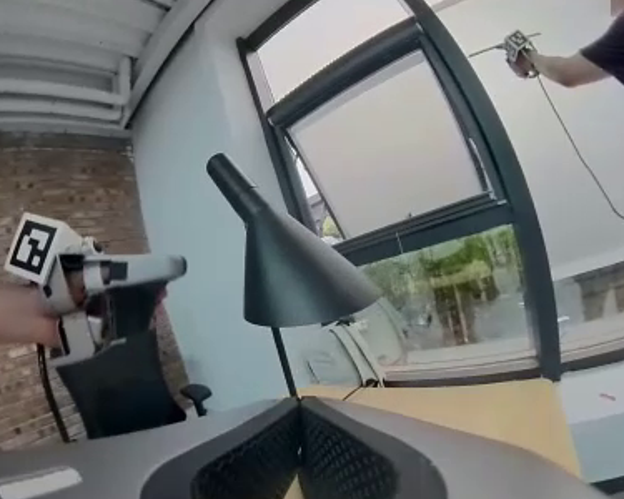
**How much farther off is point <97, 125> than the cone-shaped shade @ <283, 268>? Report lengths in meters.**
1.160

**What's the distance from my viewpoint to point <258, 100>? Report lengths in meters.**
1.283

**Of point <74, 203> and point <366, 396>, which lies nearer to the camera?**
point <366, 396>

